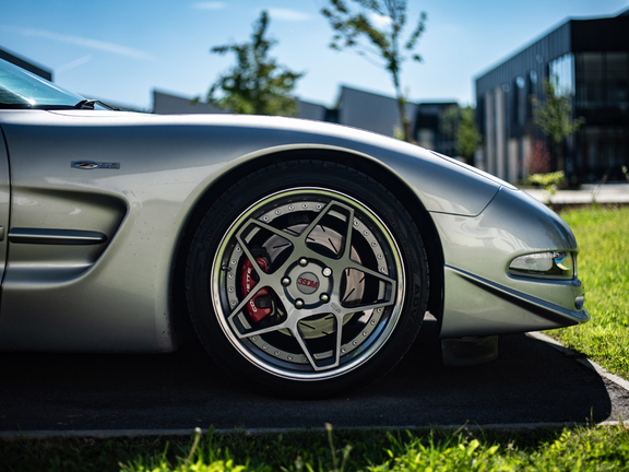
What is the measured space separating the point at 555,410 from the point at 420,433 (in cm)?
54

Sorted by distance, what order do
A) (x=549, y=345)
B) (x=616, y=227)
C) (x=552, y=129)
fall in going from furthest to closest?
(x=552, y=129), (x=616, y=227), (x=549, y=345)

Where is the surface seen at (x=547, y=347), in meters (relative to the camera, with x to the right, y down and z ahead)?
(1.16, 0.56, 2.37)

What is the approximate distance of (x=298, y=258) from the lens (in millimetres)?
1699

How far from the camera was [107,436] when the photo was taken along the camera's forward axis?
1449mm

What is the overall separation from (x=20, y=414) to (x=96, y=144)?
93 cm

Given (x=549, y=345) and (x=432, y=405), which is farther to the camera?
(x=549, y=345)

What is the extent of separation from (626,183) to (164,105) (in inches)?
1194

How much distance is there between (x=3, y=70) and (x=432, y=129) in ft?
170

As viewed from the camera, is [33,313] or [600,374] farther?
[600,374]

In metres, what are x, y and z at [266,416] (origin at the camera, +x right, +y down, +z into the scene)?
(-0.16, 0.60, 1.60)

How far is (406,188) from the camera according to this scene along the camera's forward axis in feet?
5.67

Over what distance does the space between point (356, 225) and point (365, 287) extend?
0.28 m

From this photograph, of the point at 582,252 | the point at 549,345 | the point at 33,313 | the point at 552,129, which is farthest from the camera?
the point at 552,129

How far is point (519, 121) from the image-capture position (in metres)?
36.1

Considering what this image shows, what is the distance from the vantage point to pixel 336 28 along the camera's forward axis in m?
12.0

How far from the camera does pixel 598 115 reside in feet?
94.0

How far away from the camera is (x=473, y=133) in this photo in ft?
133

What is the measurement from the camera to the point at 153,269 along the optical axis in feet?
5.39

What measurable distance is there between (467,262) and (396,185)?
377mm

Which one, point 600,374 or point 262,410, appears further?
point 600,374

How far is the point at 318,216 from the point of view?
5.60 feet

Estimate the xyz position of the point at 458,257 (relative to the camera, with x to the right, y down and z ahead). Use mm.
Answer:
(501, 74, 1664)
